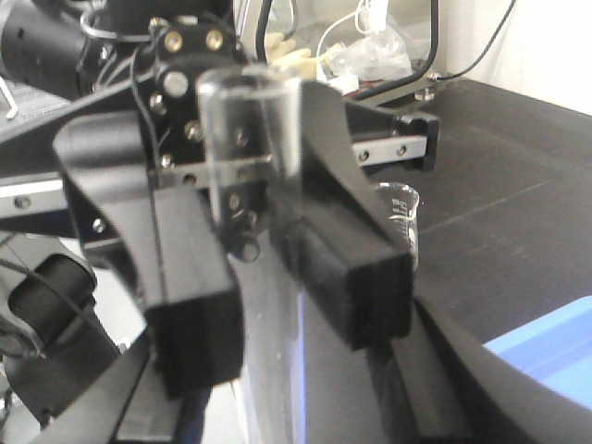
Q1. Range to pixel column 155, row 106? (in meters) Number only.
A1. 0.141

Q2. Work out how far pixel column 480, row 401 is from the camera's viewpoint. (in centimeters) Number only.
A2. 7.3

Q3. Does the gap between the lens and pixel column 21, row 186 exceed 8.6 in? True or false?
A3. false

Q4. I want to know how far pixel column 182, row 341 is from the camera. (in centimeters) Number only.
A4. 7.2

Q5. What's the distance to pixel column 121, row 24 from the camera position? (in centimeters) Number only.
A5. 18.3

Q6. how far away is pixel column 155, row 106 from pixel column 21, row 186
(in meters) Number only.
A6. 0.045

